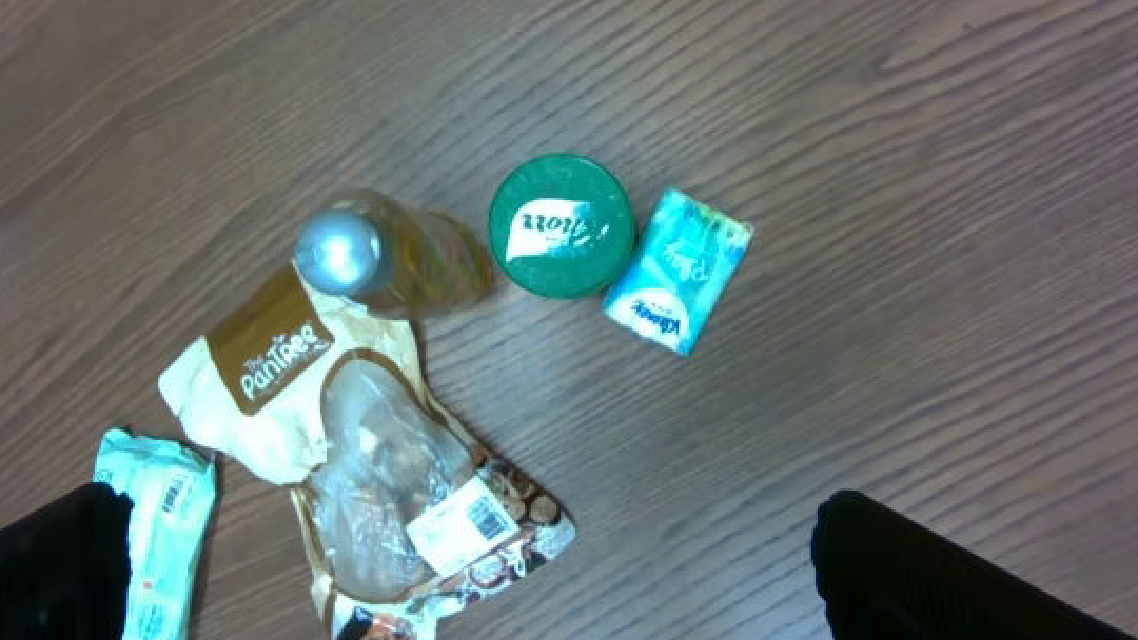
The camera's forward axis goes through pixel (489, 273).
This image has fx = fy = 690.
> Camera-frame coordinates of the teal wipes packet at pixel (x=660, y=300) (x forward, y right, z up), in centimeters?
[35.2, 8.8, -1.4]
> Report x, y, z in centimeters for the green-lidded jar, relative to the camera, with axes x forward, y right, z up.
[29.9, 3.3, 2.1]
